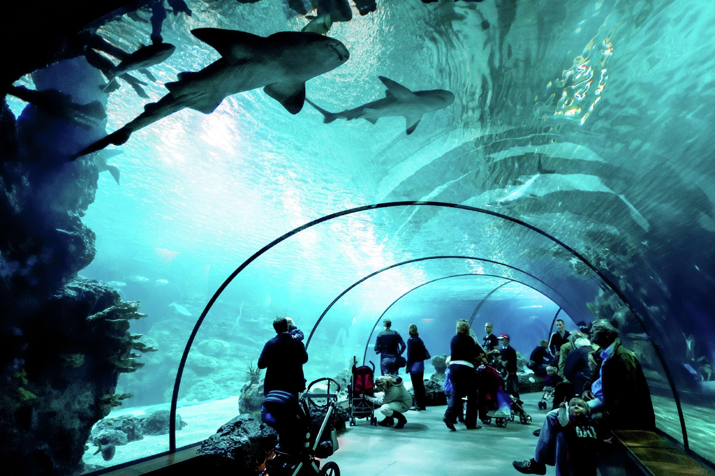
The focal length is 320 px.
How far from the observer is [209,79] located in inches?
149

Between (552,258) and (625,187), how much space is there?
4419 millimetres

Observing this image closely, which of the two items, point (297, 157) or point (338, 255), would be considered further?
point (338, 255)

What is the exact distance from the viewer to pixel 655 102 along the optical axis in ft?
12.5

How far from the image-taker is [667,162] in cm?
430

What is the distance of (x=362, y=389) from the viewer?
6785 millimetres

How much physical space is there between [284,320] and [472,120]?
160 inches

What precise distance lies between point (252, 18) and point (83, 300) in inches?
256

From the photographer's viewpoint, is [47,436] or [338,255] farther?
[338,255]

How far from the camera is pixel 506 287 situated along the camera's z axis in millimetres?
22391

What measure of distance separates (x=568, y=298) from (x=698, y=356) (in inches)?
211

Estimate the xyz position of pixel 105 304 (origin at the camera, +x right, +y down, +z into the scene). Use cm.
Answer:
(-559, 148, 701)

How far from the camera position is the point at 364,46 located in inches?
152

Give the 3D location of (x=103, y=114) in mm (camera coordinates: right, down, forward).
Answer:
(-4652, -2269, 5797)

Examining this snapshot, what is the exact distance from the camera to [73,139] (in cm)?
607

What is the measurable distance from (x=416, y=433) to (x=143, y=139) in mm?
10781

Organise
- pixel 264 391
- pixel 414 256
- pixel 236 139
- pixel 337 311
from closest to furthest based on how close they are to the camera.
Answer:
1. pixel 264 391
2. pixel 236 139
3. pixel 414 256
4. pixel 337 311

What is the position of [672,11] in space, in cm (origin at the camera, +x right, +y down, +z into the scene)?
(303, -217, 304)

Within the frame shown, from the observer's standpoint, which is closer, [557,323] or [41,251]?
[41,251]

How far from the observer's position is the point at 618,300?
25.4 feet

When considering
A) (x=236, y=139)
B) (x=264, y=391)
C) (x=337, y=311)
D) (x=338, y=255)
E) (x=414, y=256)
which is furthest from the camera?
(x=337, y=311)

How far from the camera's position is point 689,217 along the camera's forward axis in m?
4.44

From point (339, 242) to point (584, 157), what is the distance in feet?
33.6
